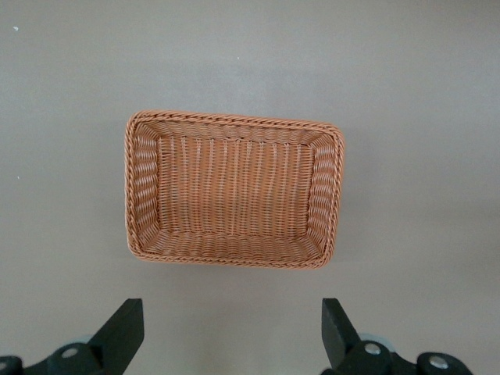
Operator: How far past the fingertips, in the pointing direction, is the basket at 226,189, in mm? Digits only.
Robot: 380
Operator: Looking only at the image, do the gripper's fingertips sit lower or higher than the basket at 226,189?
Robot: lower
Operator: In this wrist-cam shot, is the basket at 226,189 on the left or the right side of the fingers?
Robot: left
